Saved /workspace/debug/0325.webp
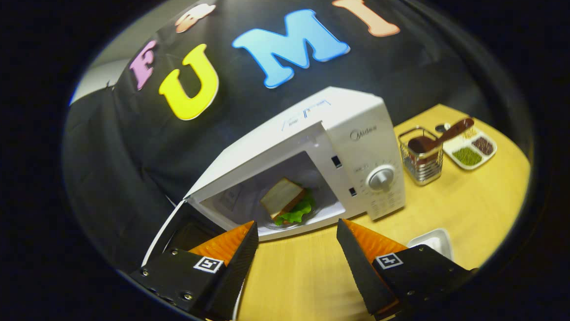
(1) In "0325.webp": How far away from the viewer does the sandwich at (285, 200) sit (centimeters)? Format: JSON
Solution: {"estimate_cm": 34.5}
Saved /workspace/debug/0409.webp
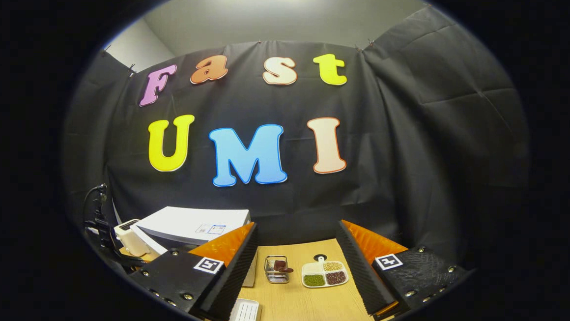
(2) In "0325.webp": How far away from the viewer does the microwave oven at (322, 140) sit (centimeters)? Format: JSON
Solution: {"estimate_cm": 18.8}
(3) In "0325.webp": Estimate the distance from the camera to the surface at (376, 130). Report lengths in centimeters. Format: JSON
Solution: {"estimate_cm": 15.5}
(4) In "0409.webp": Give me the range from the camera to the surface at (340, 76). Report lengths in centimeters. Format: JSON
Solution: {"estimate_cm": 75.5}
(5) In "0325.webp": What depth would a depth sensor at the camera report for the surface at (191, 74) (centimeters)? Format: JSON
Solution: {"estimate_cm": 43.6}
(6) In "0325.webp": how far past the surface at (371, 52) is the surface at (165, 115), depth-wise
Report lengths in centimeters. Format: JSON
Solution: {"estimate_cm": 16.0}
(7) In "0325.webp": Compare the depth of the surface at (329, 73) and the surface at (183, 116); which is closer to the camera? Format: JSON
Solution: {"estimate": "surface at (329, 73)"}
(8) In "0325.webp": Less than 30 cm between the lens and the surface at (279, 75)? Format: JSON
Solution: {"estimate": false}
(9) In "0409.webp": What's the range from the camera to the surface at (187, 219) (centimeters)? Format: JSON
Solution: {"estimate_cm": 45.8}
